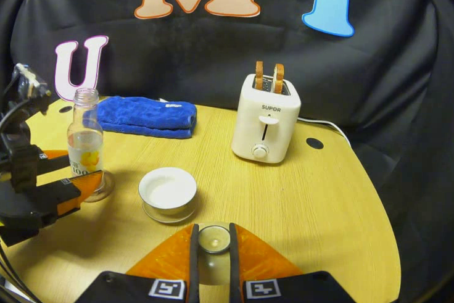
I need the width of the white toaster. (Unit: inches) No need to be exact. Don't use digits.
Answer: five inches
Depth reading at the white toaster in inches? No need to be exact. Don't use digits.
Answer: fourteen inches
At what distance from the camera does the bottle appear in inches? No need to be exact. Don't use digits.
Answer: nine inches
